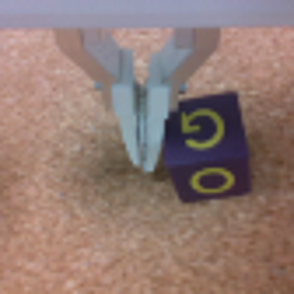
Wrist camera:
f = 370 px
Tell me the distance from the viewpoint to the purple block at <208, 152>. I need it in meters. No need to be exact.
About 0.15 meters.
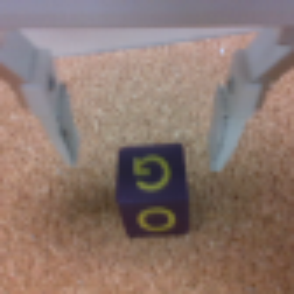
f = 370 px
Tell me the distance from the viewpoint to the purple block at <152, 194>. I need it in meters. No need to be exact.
About 0.18 meters.
